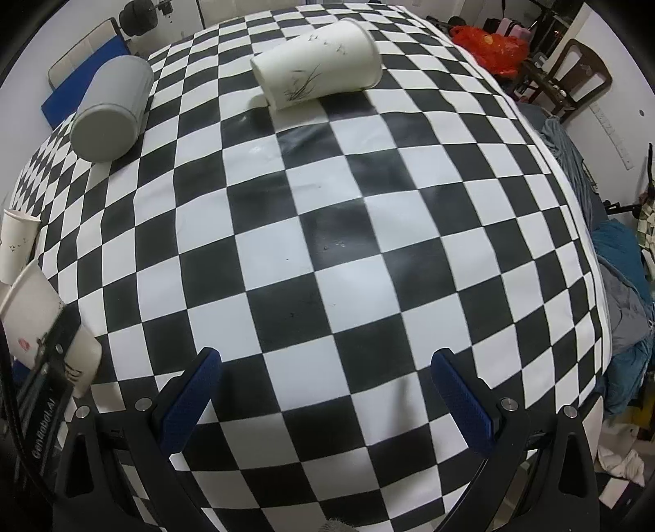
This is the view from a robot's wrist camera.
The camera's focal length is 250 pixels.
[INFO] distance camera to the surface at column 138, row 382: 4.0 in
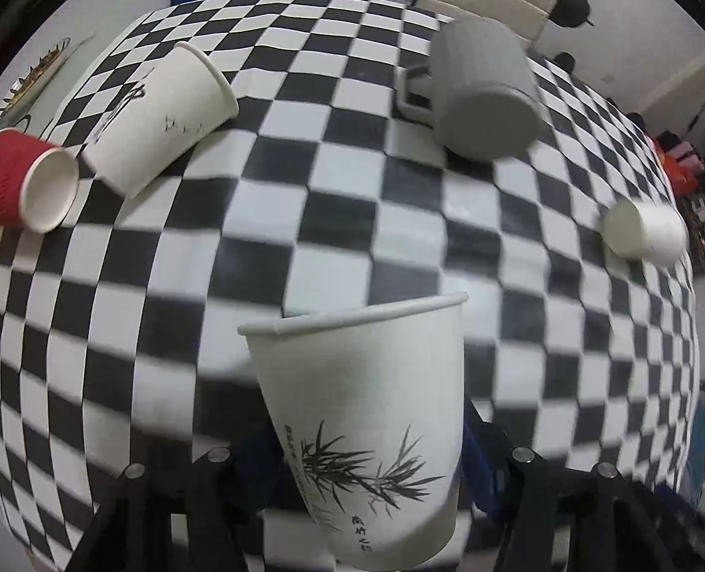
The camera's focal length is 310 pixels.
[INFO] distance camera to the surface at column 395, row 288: 7.0 in
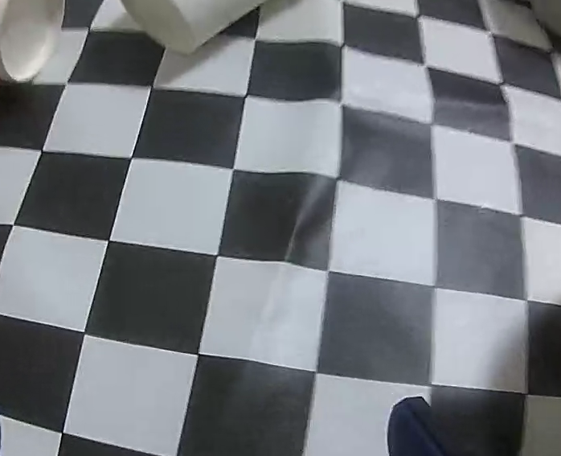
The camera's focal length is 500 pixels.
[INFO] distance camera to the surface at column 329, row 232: 7.9 in
